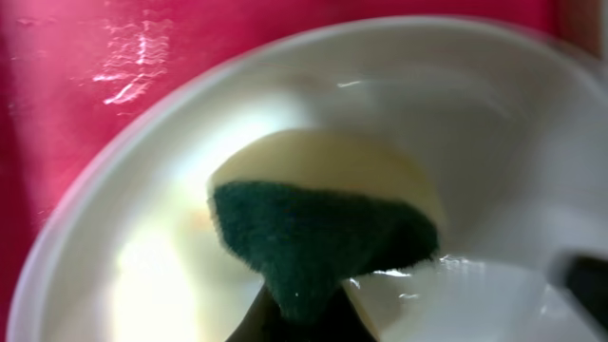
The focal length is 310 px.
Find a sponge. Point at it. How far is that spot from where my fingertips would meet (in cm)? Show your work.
Where the fingertips would meet: pixel (301, 281), depth ~ 9.5 cm
Sponge: pixel (326, 205), depth ~ 8.9 cm
Ahead = object depth - fingertip depth = 8.9 - 9.5 = -0.6 cm
Right of the fingertips ~ 0.7 cm
Down from the fingertips ~ -2.4 cm
Distance = sqrt(ahead**2 + right**2 + down**2) = sqrt((-0.6)**2 + 0.7**2 + (-2.4)**2) = 2.6 cm
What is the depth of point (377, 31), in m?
0.08
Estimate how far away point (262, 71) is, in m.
0.08
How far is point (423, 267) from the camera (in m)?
0.11
